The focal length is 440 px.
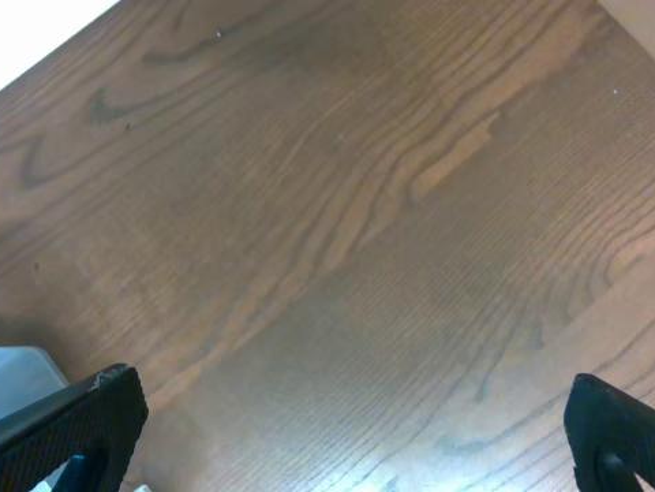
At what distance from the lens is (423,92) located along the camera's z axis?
0.429m

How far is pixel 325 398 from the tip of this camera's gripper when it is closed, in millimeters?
328

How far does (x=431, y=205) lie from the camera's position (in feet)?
1.367

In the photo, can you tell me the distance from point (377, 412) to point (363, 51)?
1.136ft

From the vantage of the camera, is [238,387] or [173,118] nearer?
[238,387]

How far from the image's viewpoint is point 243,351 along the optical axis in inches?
16.33

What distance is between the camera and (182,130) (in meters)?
0.441

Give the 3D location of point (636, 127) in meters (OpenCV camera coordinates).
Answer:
(0.300, -0.115, 0.411)

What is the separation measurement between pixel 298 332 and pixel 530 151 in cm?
28.1

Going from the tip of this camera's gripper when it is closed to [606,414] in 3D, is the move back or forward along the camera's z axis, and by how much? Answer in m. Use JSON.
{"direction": "back", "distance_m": 0.018}

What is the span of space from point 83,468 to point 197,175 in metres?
0.377

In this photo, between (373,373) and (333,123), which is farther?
(333,123)

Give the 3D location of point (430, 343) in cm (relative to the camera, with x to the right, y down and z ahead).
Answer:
(9.5, 9.0, 40.4)

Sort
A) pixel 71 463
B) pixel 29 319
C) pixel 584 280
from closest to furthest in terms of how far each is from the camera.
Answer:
pixel 71 463 → pixel 584 280 → pixel 29 319

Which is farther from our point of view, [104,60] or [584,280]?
[104,60]

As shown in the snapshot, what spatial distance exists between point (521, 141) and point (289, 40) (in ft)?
0.819

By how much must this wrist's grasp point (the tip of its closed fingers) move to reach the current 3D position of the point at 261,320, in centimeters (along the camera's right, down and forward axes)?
(-6.5, 3.5, 32.2)

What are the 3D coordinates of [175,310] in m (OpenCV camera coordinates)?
(-0.142, 0.061, 0.423)

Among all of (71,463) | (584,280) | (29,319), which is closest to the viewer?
(71,463)

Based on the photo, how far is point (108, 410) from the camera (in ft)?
0.288

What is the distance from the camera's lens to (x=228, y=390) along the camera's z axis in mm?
412

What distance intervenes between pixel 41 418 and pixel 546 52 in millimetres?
490

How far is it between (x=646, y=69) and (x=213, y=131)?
1.410 feet

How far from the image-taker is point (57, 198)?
0.442 meters

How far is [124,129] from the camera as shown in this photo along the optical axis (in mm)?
445

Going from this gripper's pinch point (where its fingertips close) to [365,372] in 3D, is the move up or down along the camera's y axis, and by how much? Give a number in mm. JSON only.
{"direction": "down", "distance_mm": 81}

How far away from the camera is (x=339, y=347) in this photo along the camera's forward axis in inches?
16.11
